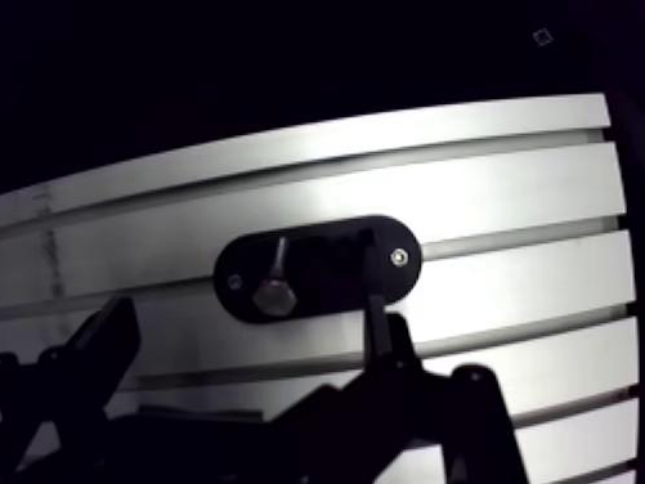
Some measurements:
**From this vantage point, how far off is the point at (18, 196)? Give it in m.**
0.263

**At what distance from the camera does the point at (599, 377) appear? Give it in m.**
0.238

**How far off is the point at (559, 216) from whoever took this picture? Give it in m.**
0.241

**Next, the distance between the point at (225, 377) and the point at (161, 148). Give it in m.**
0.130

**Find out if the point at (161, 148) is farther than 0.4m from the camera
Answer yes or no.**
no

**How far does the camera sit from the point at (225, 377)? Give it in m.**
0.256

